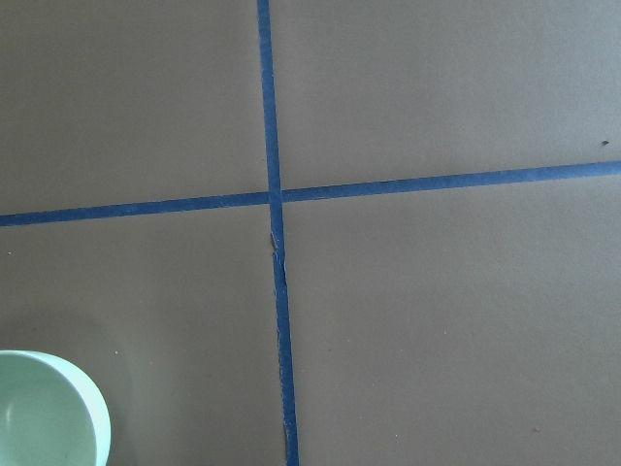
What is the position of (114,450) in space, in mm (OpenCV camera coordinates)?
(-160, 178, 363)

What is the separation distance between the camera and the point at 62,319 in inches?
14.63

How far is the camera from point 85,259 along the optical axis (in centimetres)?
37.3

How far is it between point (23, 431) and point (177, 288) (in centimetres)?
16.9

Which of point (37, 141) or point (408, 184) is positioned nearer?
point (408, 184)

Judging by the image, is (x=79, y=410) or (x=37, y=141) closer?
(x=79, y=410)

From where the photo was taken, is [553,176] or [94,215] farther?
[94,215]

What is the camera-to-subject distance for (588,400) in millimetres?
338

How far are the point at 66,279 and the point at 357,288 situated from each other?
241 millimetres

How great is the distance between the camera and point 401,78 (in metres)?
0.36

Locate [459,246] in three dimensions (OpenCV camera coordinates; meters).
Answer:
(0.116, 0.011, 0.352)

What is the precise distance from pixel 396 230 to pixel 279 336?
4.92 inches

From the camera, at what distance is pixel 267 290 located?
360 millimetres

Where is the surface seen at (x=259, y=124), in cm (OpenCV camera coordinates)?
(-4.3, -8.8, 36.9)

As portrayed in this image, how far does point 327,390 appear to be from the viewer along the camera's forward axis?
0.35m

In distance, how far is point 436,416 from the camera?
345 millimetres

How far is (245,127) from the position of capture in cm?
36.9

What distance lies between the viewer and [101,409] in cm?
33.4

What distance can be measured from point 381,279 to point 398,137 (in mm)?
114

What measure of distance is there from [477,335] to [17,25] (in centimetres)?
46.6

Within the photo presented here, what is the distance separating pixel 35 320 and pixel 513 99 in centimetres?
43.0
